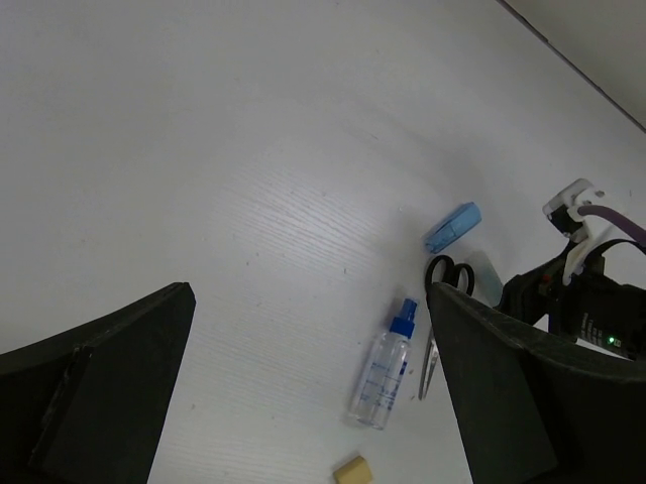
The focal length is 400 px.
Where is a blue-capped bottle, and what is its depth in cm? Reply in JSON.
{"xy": [373, 400], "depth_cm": 37.2}
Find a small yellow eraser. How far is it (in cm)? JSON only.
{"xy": [359, 469], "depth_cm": 37.2}
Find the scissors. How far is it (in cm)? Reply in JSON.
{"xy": [449, 274], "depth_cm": 43.8}
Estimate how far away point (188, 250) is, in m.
0.33
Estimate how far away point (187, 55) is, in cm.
34.5
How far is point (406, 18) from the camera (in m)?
0.45
